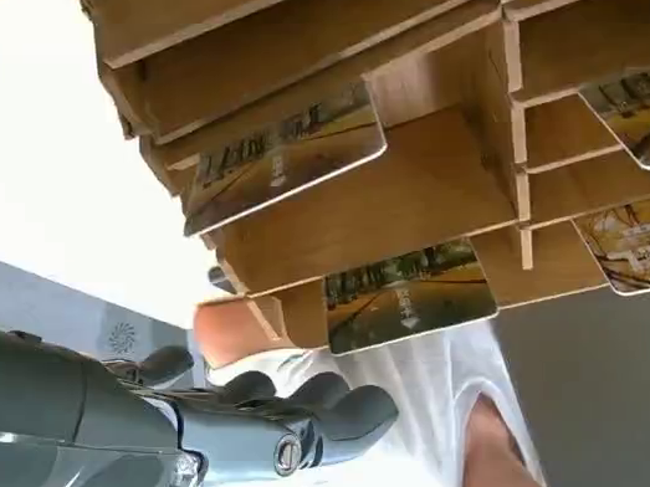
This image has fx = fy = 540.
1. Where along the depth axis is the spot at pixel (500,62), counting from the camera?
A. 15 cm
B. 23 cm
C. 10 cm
A
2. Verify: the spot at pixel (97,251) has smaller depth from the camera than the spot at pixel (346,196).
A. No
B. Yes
A
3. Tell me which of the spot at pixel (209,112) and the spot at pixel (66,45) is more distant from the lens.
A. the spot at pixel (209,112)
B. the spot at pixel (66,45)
B
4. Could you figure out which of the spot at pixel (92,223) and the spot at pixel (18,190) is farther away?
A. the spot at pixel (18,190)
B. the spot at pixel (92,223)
B
